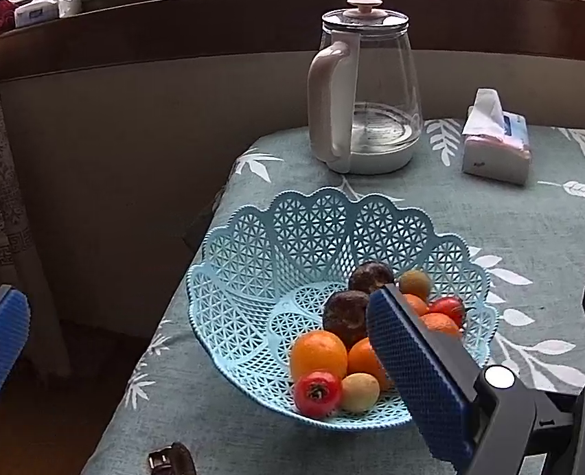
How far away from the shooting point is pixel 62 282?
1.027 meters

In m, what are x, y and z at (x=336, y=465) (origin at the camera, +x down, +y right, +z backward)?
(0.135, 0.033, -0.225)

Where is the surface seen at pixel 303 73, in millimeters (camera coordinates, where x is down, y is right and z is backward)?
(-279, 26, -689)

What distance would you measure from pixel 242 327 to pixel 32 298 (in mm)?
820

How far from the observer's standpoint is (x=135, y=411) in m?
0.249

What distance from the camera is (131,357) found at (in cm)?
114.1

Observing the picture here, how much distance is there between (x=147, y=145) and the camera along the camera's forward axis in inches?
31.01

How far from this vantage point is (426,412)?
0.288 feet

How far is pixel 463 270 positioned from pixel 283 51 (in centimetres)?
51.4

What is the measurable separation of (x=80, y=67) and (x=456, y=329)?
0.792 metres

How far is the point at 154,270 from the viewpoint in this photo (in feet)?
3.143

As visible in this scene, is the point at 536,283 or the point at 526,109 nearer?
the point at 536,283

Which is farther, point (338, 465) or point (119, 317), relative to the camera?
point (119, 317)

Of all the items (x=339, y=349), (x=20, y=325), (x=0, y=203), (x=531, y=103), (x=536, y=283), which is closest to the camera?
(x=20, y=325)

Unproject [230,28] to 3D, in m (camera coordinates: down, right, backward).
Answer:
(-0.356, -0.096, -0.655)

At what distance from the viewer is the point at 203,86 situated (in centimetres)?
71.6

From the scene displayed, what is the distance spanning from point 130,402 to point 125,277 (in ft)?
2.584

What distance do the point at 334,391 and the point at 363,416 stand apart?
0.104 ft

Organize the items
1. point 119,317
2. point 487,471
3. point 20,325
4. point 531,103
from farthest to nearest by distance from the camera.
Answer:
1. point 119,317
2. point 531,103
3. point 20,325
4. point 487,471

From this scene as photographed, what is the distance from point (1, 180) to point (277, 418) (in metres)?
0.810

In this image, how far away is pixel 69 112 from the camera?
75.9 cm

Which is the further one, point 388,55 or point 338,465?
point 388,55

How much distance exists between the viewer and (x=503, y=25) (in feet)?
2.004
